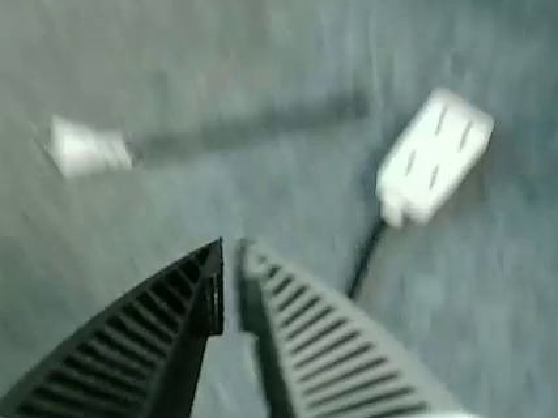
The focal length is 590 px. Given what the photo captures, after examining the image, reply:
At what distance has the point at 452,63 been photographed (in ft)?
0.901

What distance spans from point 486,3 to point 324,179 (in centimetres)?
10.9

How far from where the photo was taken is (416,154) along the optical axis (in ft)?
0.853

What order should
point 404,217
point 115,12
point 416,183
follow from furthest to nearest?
point 115,12 → point 404,217 → point 416,183

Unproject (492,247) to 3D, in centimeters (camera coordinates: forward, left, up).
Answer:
(27.6, -9.7, -1.7)

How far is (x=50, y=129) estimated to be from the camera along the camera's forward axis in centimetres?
33.3

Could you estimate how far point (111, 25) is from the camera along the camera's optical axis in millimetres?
321

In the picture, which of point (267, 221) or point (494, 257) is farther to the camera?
point (267, 221)

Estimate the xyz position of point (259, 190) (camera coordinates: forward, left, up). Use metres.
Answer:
(0.301, 0.010, 0.010)

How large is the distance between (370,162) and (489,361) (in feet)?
0.346

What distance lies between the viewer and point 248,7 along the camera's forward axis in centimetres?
29.9

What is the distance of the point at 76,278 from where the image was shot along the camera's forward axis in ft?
1.085

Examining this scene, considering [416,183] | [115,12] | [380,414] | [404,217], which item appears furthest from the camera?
[115,12]

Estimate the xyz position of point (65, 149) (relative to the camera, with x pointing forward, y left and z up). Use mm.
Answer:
(330, 121, 34)

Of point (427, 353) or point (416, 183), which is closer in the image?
point (416, 183)

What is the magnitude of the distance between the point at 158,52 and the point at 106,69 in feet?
0.109

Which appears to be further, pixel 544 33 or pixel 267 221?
pixel 267 221

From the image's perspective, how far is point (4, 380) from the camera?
347 mm

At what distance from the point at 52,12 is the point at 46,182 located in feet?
0.323

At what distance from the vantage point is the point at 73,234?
330mm

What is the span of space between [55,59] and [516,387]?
0.293 m

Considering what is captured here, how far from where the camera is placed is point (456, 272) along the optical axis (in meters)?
0.280

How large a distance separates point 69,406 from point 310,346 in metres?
0.037
